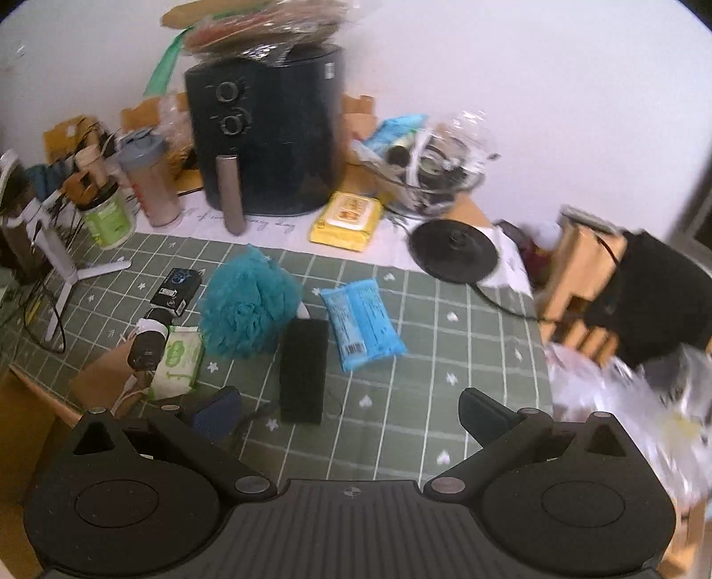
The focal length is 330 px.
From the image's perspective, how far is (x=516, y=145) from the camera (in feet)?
2.221

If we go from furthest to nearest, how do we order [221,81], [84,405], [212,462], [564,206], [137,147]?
[564,206], [137,147], [221,81], [84,405], [212,462]

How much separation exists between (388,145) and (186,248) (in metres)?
0.385

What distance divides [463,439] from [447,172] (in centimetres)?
40.1

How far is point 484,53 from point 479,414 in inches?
30.49

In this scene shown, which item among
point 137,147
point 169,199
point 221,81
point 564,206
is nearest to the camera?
point 221,81

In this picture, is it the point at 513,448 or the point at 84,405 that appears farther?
the point at 84,405

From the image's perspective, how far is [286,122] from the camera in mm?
436

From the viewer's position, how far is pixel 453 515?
0.161 ft

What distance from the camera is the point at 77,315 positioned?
43.3cm

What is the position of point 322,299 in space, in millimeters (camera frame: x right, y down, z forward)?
(-40, -15, 470)

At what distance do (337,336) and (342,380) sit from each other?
0.059 m

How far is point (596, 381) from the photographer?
396 mm

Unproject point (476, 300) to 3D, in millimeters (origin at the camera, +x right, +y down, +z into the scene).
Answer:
(187, -13, 477)

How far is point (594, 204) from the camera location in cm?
71.0

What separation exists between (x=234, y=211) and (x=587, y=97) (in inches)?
31.79

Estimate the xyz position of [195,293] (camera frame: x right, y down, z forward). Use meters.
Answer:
(-0.238, -0.025, 0.470)

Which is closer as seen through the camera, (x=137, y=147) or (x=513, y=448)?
(x=513, y=448)

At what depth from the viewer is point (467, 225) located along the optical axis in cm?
56.5

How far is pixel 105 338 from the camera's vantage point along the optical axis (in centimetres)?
41.0

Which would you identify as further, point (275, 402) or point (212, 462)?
point (275, 402)

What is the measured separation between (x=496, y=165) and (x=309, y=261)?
56.5 cm

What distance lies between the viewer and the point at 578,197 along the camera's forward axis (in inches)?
28.24
